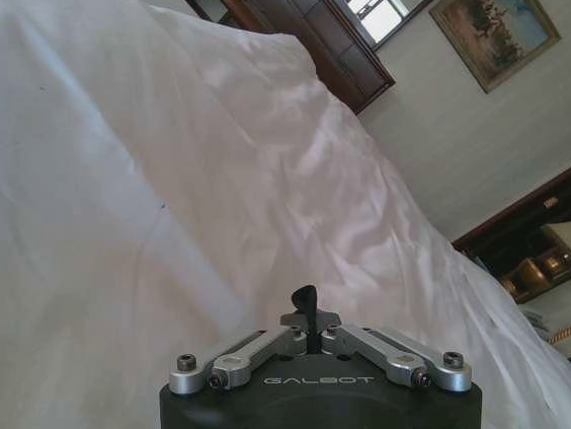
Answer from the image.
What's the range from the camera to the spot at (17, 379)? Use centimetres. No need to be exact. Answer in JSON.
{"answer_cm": 12}

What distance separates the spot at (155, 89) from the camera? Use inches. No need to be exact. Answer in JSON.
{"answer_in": 11}

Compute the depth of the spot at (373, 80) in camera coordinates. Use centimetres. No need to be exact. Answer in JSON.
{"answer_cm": 281}

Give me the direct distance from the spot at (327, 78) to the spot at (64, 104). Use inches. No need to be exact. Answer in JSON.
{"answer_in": 112}

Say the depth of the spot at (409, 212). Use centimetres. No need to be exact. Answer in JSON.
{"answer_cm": 112}

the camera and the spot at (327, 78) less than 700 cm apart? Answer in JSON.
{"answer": true}

